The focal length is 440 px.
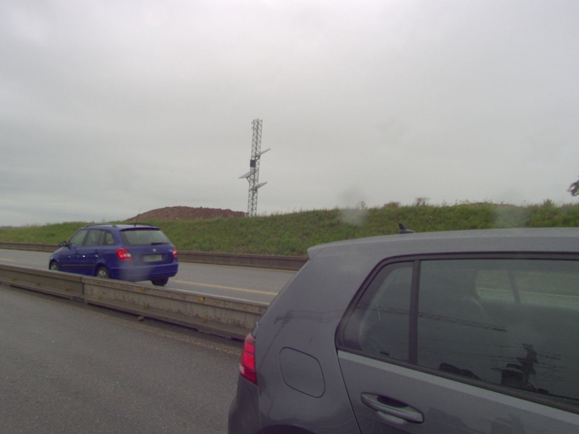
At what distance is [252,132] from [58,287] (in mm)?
36017

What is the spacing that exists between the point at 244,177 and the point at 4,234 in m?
32.4

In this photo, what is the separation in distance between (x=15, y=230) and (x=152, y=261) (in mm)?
56807

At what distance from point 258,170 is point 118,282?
34.9 metres

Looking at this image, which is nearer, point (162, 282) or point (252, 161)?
point (162, 282)

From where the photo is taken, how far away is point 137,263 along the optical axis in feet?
28.2

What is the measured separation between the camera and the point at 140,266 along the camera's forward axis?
8.41 metres

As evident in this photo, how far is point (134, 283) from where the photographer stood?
858cm

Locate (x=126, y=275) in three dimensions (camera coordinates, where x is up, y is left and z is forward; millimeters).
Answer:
(-1250, 3605, 9452)

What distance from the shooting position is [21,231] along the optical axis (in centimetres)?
5091

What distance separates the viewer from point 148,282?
825 cm

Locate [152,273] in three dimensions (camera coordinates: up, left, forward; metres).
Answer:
(-1.03, 2.62, 8.21)

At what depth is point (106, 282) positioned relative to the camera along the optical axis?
7.69 m

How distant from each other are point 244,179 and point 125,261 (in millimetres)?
35016

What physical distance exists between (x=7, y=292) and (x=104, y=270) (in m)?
2.48

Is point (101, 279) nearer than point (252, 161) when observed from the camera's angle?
Yes

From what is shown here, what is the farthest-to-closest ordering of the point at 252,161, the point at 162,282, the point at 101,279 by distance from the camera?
the point at 252,161, the point at 101,279, the point at 162,282

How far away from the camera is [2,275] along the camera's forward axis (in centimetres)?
1101

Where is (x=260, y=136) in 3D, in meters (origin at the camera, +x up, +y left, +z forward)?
(7.75, 3.07, 43.67)

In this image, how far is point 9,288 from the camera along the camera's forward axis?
33.9ft

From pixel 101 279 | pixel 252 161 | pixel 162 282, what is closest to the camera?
pixel 162 282

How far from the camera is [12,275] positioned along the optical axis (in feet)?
35.4
